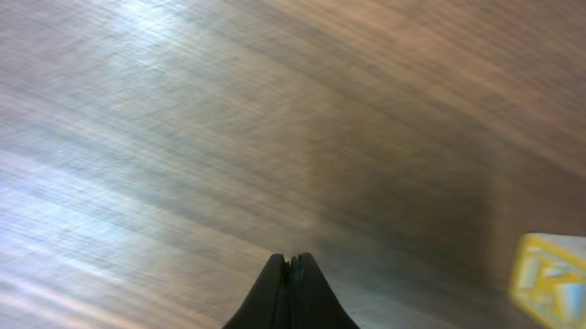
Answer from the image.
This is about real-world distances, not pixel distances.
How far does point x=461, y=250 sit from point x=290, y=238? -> About 7.1 cm, straight-line.
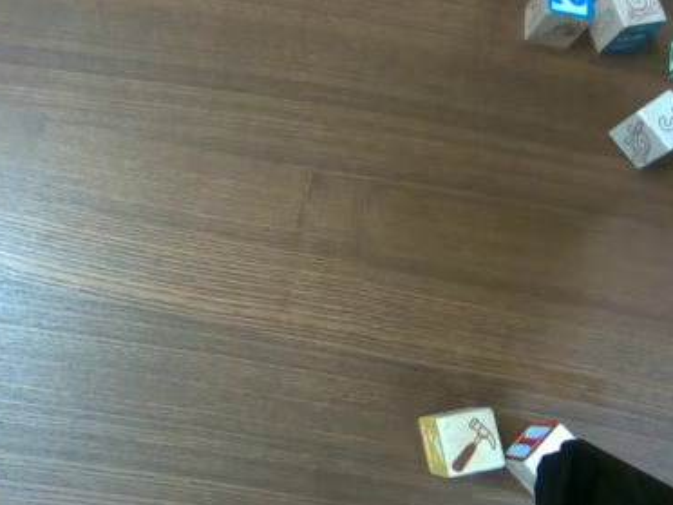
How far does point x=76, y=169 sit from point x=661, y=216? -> About 36.1 cm, straight-line.
